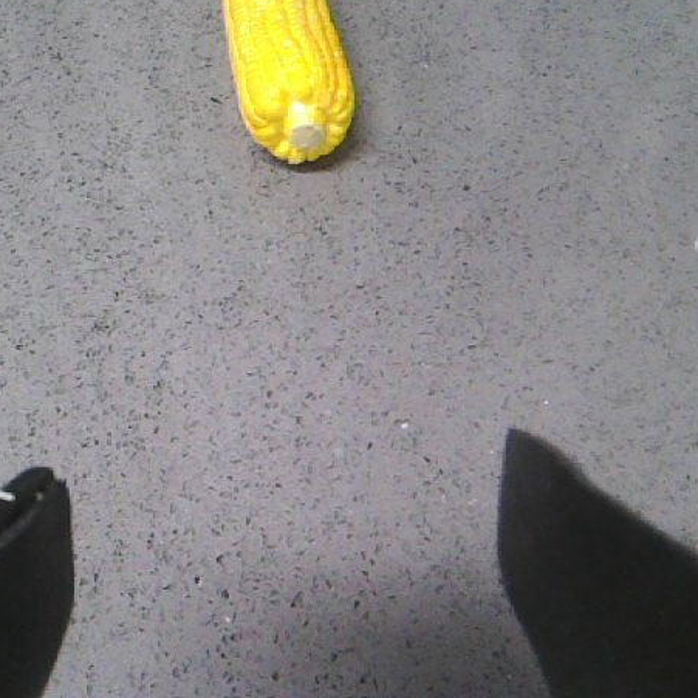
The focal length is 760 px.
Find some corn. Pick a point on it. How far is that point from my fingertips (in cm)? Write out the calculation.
Where the fingertips would meet: pixel (294, 517), depth ~ 11.7 cm
Corn: pixel (291, 78), depth ~ 31.6 cm
Ahead = object depth - fingertip depth = 31.6 - 11.7 = 19.9 cm
Right of the fingertips ~ 0.4 cm
Down from the fingertips ~ -12.7 cm
Distance = sqrt(ahead**2 + right**2 + down**2) = sqrt(19.9**2 + 0.4**2 + (-12.7)**2) = 23.6 cm
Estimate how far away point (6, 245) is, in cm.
32.2
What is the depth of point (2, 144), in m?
0.35
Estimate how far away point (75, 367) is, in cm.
29.0
